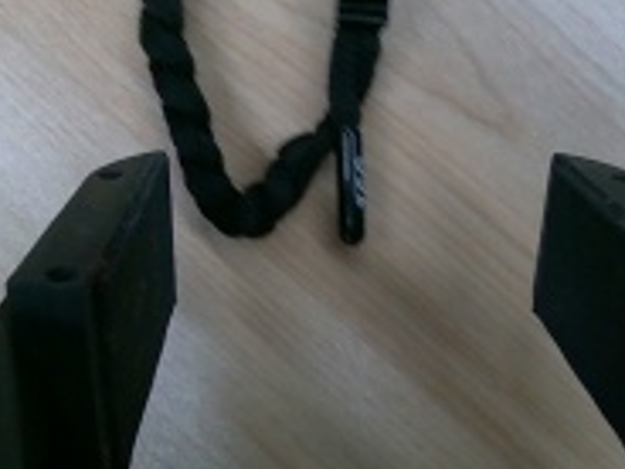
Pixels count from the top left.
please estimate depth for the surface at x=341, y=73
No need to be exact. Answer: Its depth is about 0.12 m.
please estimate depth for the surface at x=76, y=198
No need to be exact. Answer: Its depth is about 0.08 m.
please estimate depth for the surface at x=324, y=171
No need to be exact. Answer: Its depth is about 0.12 m.
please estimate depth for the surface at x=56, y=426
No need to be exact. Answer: Its depth is about 0.07 m.
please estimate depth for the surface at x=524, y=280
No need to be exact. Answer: Its depth is about 0.12 m.
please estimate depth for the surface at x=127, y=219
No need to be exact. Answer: Its depth is about 0.08 m.
